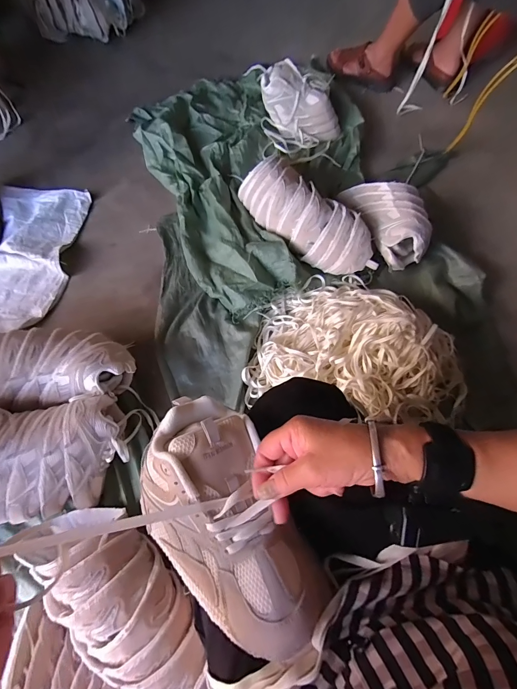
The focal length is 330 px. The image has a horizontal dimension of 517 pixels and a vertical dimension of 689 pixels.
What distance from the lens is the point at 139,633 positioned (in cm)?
49.5

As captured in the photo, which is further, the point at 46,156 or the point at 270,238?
the point at 46,156

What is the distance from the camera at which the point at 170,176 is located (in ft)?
3.56

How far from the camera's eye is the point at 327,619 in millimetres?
301

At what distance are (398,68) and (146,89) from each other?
116.1cm

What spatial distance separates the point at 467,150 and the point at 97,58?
1670 millimetres

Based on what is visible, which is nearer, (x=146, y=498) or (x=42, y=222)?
(x=146, y=498)

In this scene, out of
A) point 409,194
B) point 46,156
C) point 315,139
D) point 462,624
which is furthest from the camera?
point 46,156

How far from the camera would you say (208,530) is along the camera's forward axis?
304 millimetres

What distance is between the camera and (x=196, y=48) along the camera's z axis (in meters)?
1.62

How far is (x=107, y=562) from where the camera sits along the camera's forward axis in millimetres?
532

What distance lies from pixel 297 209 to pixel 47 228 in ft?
2.58

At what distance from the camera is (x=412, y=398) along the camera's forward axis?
720 millimetres

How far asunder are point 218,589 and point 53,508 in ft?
1.85

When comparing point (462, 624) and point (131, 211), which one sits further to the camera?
point (131, 211)

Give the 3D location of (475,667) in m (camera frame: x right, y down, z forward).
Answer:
(0.128, 0.191, 0.197)

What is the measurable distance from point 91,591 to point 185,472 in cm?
38.5

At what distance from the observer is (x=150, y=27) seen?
1525mm

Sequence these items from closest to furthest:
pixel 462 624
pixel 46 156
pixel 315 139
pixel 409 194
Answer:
1. pixel 462 624
2. pixel 409 194
3. pixel 315 139
4. pixel 46 156

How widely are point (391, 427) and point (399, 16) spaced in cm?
141.4

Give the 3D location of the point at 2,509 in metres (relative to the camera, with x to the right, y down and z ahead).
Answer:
(-0.514, 0.332, 0.669)

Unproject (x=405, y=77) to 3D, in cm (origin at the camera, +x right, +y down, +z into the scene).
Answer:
(58.1, -105.5, 132.0)

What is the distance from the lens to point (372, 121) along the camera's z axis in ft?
3.95
